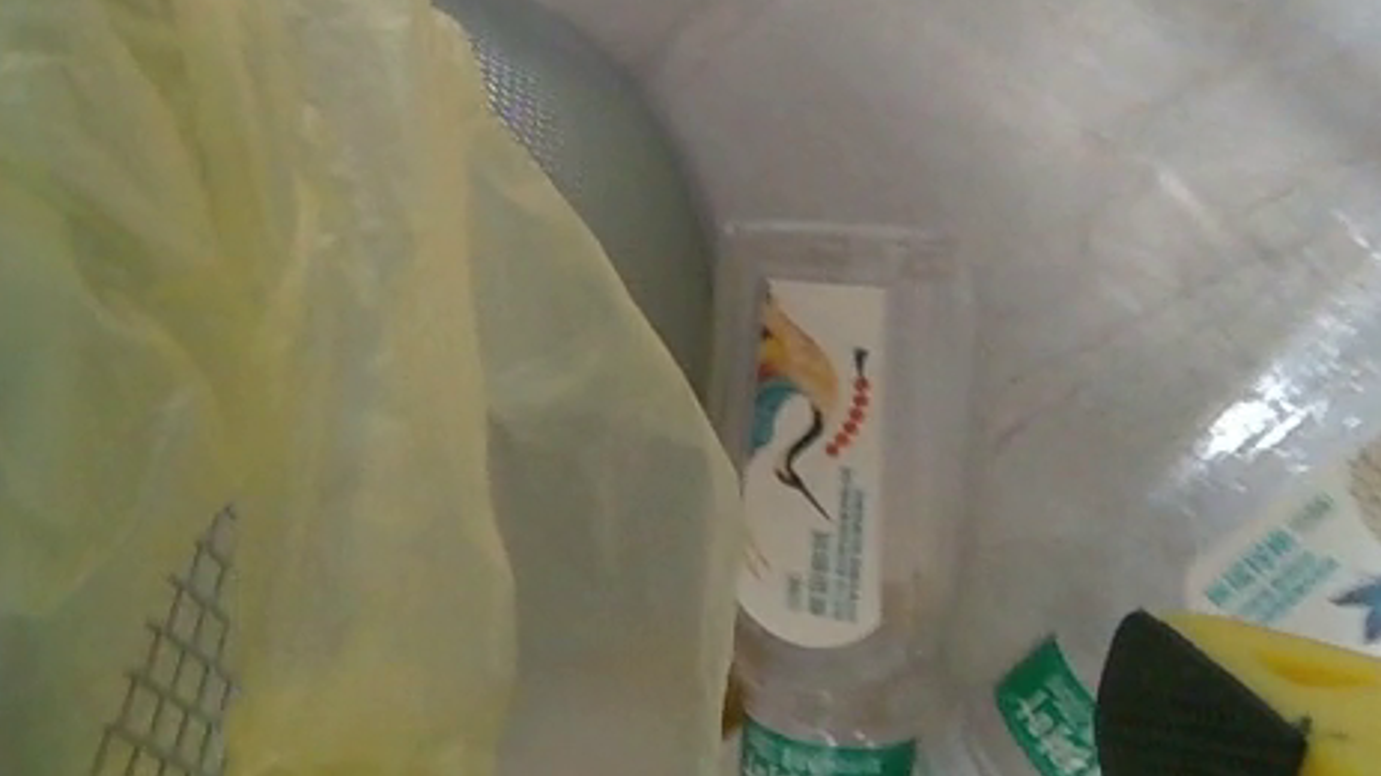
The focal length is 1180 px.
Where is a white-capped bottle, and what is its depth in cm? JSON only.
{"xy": [845, 320], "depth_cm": 24.6}
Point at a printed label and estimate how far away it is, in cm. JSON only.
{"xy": [809, 473], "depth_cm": 24.8}
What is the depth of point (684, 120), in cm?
33.0
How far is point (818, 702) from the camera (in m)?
0.255
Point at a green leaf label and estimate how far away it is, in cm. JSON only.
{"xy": [1042, 702], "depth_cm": 24.5}
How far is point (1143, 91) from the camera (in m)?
0.273
